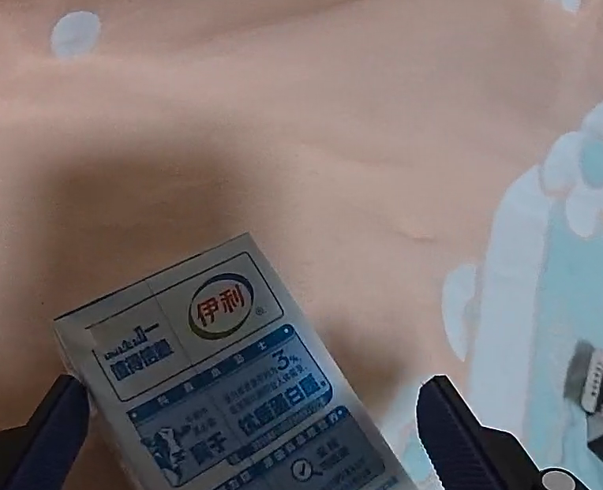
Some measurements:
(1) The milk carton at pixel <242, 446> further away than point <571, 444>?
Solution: No.
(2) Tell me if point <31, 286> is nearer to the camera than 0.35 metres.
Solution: Yes.
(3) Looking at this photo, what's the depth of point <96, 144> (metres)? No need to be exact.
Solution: Depth: 0.18 metres.
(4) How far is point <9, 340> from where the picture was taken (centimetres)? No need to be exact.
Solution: Maybe 14 centimetres.
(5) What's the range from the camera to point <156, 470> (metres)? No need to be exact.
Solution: I'd say 0.10 metres.
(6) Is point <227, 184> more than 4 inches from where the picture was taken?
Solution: Yes.
